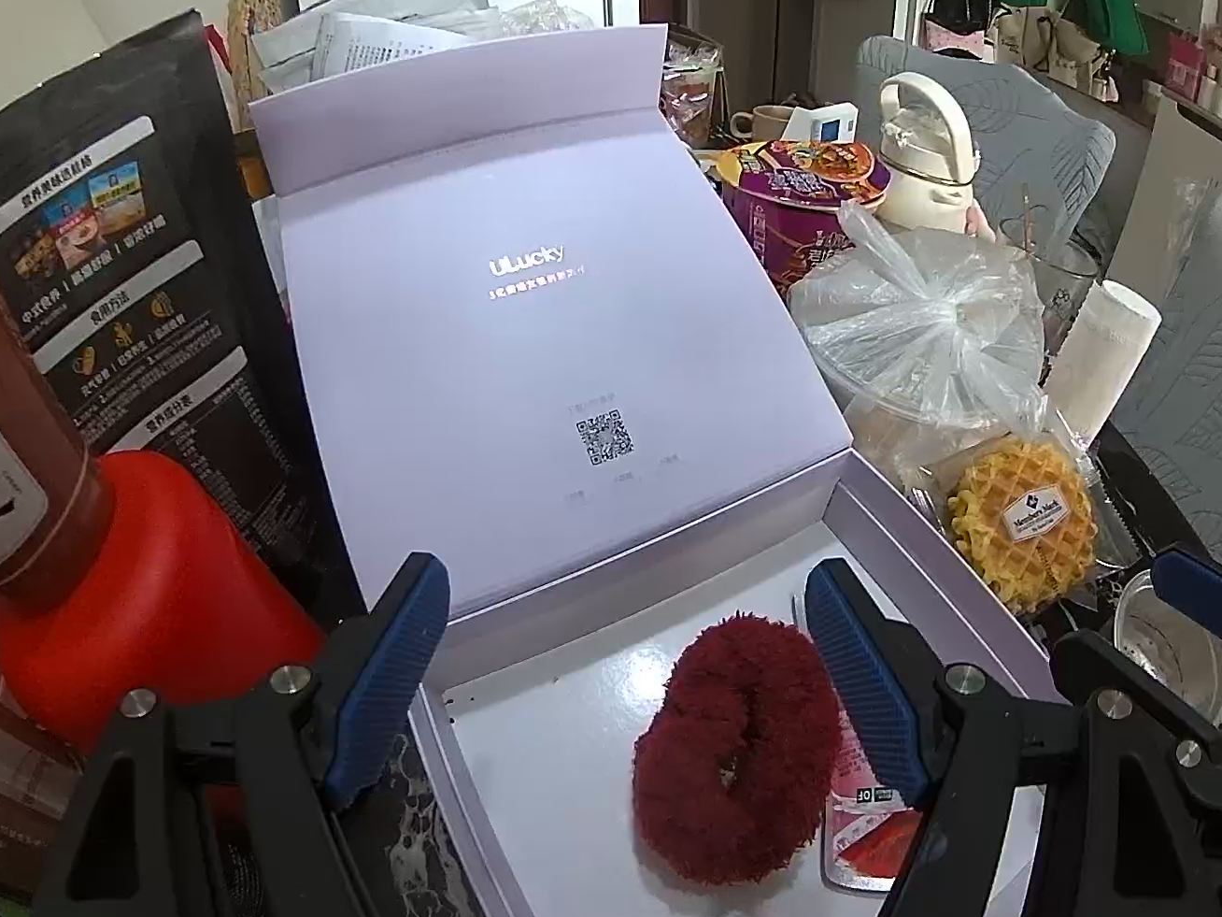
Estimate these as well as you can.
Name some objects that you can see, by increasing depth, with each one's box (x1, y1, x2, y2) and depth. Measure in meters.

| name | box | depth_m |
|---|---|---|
| red fuzzy scrunchie | [633, 614, 840, 885] | 0.164 |
| pink packet | [792, 598, 921, 893] | 0.165 |
| round waffle cookie | [949, 437, 1098, 613] | 0.222 |
| clear plastic bag | [789, 203, 1044, 480] | 0.250 |
| white paper roll | [1044, 280, 1161, 445] | 0.276 |
| clear plastic cup | [1000, 216, 1101, 356] | 0.283 |
| white kettle | [877, 72, 980, 233] | 0.356 |

